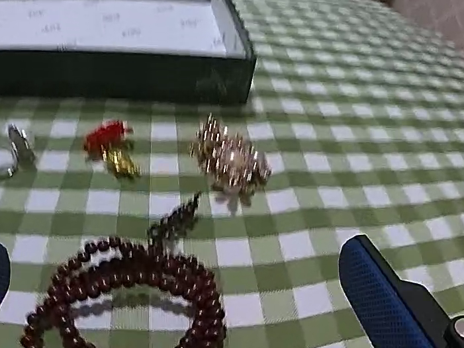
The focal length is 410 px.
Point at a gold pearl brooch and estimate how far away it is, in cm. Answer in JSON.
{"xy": [228, 160], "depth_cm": 19.1}
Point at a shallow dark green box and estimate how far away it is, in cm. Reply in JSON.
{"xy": [36, 73], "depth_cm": 23.9}
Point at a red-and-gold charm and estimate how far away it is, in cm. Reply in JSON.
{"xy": [112, 143], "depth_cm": 21.2}
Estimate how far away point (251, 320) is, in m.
0.14
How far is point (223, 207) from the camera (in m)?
0.19
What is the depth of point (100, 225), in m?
0.17
